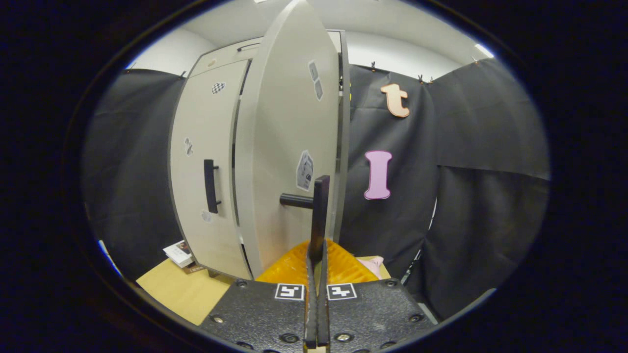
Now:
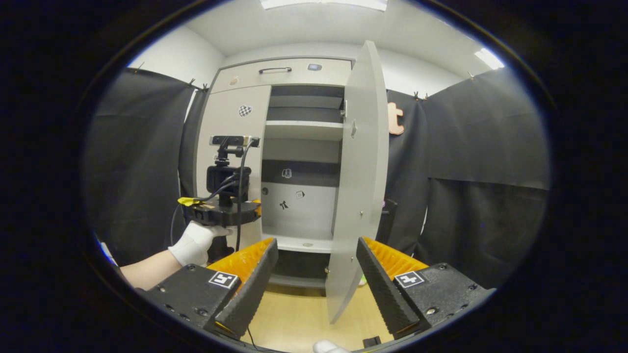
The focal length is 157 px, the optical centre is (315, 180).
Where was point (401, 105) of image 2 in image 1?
[405, 87]
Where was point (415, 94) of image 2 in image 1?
[419, 77]
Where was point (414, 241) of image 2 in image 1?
[421, 236]
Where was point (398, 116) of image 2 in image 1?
[402, 98]
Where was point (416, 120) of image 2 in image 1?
[422, 103]
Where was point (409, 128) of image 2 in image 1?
[415, 111]
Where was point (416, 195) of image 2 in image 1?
[425, 186]
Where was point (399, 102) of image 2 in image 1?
[402, 84]
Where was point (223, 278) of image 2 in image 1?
on the gripper
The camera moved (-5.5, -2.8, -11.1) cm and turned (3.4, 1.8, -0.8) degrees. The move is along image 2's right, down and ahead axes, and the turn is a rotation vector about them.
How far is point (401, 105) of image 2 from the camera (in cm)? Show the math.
Same point in image 1: (405, 87)
Lens distortion: too large to triangulate
Depth by eye ≈ 95.4 cm
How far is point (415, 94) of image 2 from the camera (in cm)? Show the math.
Same point in image 1: (419, 77)
Lens distortion: too large to triangulate
Depth by eye ≈ 94.2 cm
